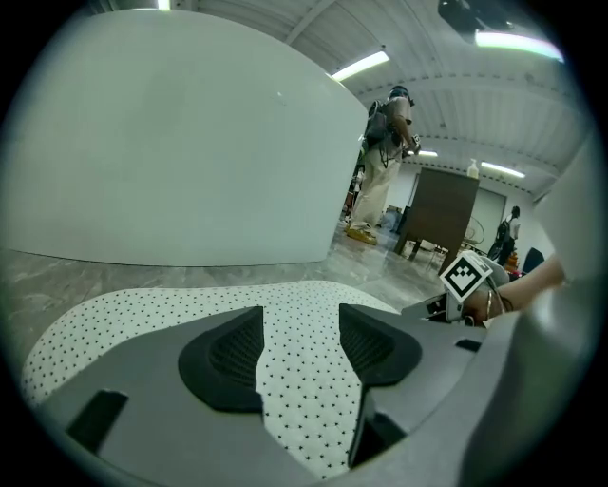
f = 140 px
### How far back from the lens is the spot at (264, 122)?
About 9.5 inches

### Taking 15 inches as the threshold, is the spot at (346, 369) beyond it from the camera? (yes/no)
No

### Who's farther from the camera here, the spot at (347, 137) or the spot at (427, 224)?
The spot at (427, 224)

### Depth check: which is nearer the camera, the spot at (274, 345) or the spot at (240, 319)?
The spot at (240, 319)

### Tell me the distance between the camera and the spot at (313, 229).
About 17.0 inches

